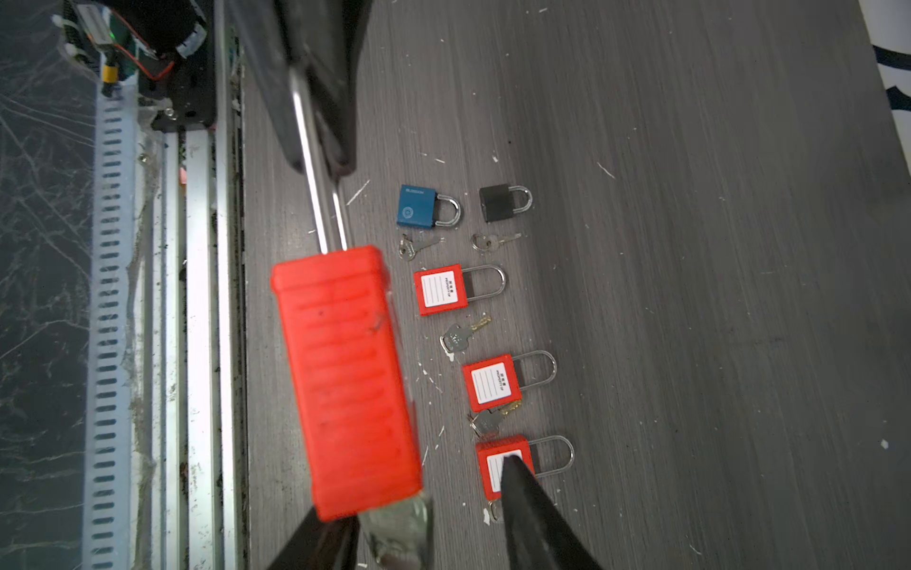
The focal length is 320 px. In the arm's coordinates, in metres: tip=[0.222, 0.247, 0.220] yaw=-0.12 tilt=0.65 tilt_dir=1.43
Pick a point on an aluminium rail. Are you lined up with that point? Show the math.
Aluminium rail: pixel (198, 296)
Where the gripper would land if lowered vertically: (433, 470)
Offset right in the image ≈ -0.221 m
Offset up in the image ≈ 0.081 m
Image right, in the arm's axes = (cos(yaw), sin(yaw)) = (cos(-0.12), sin(-0.12)) = (0.993, -0.120)
Image up, in the arm's axes = (-sin(yaw), cos(yaw)) = (0.120, 0.993)
Move = offset right * image right + offset up * image up = -0.221 * (0.993, -0.120) + 0.081 * (0.120, 0.993) = (-0.210, 0.107) m
Target = tip + move = (0.222, 0.247) + (-0.210, 0.107) = (0.012, 0.354) m
Length of the move = sqrt((-0.210)^2 + 0.107^2) = 0.236 m
Lined up (within 0.02 m)? 0.236 >= 0.02, so no
